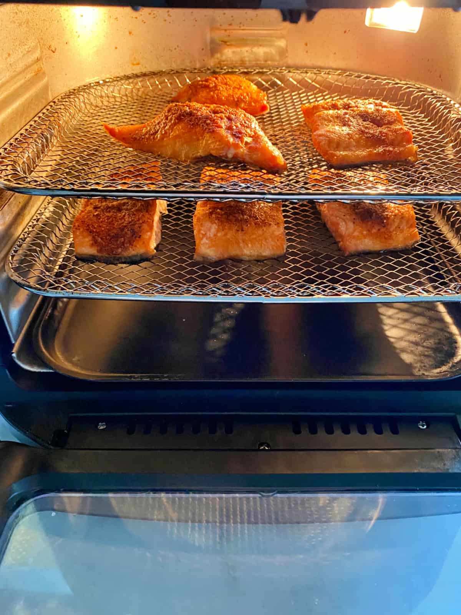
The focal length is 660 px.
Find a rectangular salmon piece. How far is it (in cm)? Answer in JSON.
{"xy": [359, 133], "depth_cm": 43.6}
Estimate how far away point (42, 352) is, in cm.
40.7
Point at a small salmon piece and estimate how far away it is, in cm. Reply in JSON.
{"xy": [202, 136], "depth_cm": 41.4}
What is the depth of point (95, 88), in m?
0.47
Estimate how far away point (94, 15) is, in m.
0.46
